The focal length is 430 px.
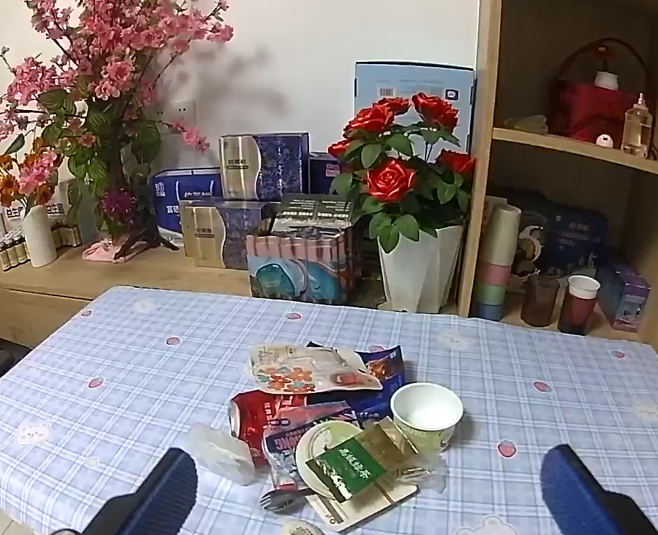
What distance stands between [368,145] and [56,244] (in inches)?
47.69

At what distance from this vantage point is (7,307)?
116.0 centimetres

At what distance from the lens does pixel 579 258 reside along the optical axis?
3.031ft

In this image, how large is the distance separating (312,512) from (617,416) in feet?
1.523

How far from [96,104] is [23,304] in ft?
2.135

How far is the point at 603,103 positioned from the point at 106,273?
129.3 centimetres

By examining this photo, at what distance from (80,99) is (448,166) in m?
1.058

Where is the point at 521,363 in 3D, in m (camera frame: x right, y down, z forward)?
(0.315, 0.153, 0.641)

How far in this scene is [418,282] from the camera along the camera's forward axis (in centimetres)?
80.7

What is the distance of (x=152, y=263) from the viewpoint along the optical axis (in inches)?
45.29

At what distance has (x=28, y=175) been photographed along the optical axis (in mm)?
792

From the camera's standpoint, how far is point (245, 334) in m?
0.733

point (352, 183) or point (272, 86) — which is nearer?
point (352, 183)

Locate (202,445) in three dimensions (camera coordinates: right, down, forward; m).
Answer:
(-0.144, 0.192, 0.433)

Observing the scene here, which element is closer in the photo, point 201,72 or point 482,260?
point 482,260

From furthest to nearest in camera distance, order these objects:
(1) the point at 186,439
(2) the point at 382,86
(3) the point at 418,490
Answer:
1. (2) the point at 382,86
2. (1) the point at 186,439
3. (3) the point at 418,490

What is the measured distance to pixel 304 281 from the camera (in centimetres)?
84.8

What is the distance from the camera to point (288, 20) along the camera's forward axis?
100.9 cm

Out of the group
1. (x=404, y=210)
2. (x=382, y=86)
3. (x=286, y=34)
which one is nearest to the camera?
(x=404, y=210)

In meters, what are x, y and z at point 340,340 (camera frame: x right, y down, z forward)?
(0.018, 0.123, 0.713)

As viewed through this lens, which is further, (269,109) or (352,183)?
(269,109)

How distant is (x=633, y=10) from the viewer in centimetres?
66.4

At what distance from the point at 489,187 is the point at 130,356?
0.855 m
